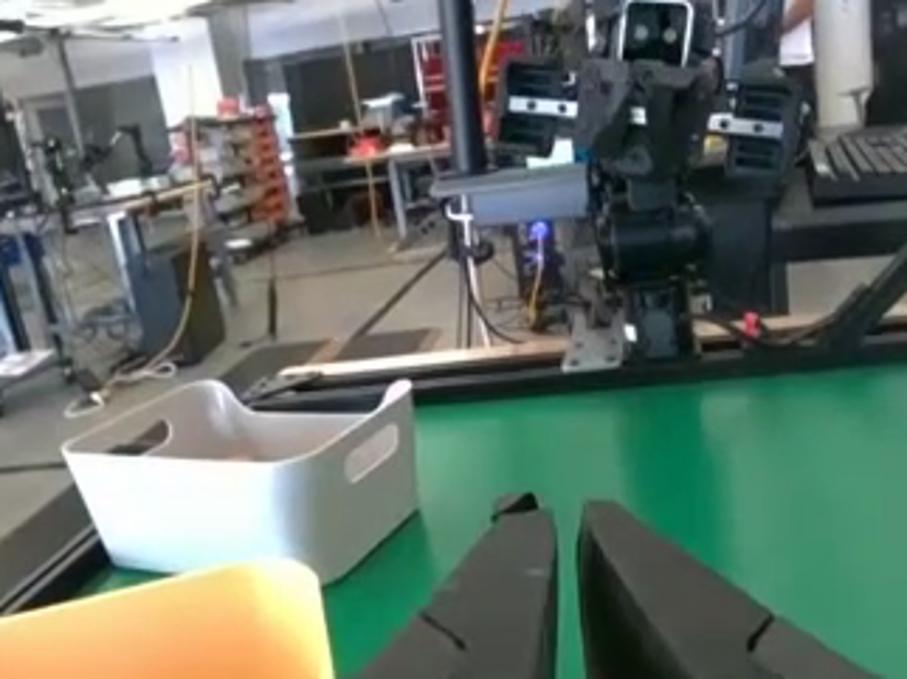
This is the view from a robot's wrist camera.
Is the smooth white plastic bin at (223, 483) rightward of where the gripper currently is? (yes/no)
No.
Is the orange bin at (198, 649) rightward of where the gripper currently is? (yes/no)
No.
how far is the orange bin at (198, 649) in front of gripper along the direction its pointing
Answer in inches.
8.9
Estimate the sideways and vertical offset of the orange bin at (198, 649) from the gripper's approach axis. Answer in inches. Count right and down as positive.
-5.2, 7.3
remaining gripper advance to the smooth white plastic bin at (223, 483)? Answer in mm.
350
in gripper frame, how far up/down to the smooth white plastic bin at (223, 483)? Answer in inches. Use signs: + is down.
6.6
